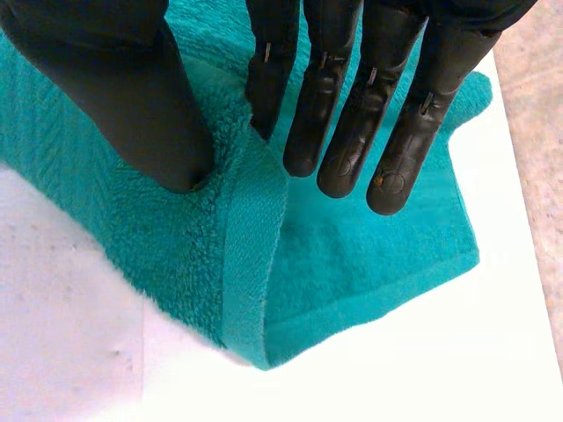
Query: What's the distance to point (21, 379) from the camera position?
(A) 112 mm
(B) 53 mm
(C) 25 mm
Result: A
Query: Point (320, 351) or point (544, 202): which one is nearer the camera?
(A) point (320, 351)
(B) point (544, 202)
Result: A
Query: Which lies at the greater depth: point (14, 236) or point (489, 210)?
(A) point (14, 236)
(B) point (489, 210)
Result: B
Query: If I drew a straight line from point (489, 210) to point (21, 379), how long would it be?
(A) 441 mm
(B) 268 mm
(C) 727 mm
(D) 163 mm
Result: A
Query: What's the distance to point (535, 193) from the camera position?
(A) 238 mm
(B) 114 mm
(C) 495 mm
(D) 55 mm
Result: C
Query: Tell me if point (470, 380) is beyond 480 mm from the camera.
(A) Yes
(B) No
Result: B
